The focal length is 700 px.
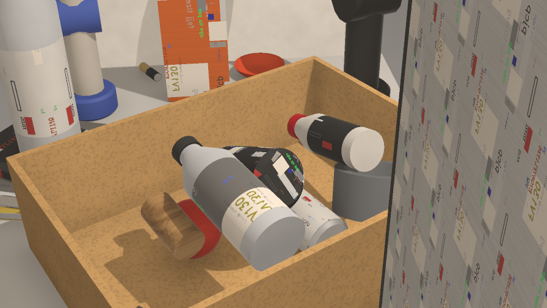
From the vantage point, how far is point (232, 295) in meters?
0.55

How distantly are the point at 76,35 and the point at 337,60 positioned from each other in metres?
0.43

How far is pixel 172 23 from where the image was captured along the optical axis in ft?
3.24

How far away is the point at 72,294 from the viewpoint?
658 mm

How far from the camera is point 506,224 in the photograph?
25.9cm

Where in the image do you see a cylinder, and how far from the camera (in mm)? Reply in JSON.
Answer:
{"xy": [173, 226], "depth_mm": 678}

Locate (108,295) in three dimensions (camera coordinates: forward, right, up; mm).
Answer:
(551, -129, -111)

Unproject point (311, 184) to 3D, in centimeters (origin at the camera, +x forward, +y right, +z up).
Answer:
(87.1, 4.6, -3.7)

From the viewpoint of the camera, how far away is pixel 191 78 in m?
1.04

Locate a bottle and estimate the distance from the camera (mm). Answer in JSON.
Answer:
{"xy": [239, 204], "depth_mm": 620}

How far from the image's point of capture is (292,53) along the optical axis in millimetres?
1341

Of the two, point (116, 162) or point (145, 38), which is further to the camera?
point (145, 38)

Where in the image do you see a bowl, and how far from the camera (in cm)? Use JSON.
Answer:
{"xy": [257, 63], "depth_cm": 114.6}

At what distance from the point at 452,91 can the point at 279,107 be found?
0.60 metres

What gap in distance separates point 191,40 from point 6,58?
0.980 ft

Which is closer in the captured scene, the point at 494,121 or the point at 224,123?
the point at 494,121

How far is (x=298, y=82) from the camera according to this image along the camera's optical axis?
35.49 inches

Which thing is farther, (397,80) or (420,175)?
(397,80)

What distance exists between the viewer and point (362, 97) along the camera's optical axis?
842mm

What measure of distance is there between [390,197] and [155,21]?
923mm
